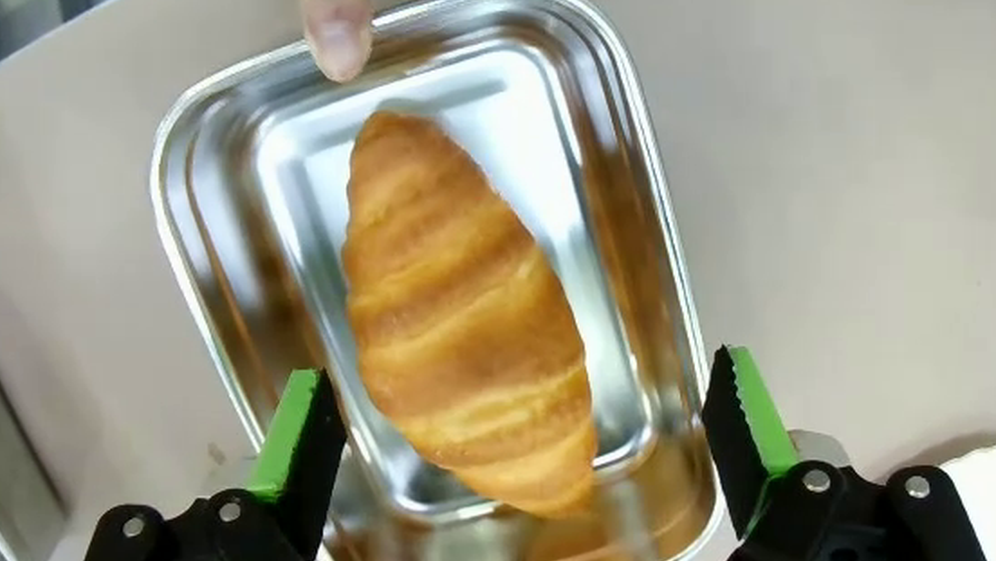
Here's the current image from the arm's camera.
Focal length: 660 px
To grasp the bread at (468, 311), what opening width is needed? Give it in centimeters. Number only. 6.3
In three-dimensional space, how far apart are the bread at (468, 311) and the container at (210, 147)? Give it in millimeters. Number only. 86
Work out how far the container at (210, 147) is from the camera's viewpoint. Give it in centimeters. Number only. 17.5
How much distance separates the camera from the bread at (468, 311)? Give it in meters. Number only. 0.177
